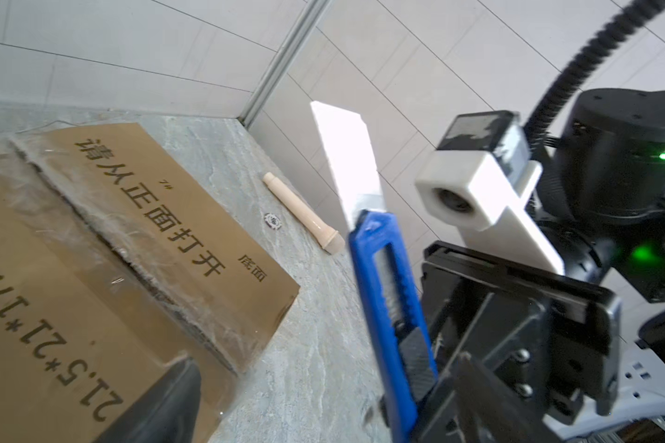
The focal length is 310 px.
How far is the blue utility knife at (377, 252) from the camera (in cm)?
12.9
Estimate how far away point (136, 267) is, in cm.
19.9
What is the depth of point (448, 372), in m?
0.149
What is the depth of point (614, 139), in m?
0.173
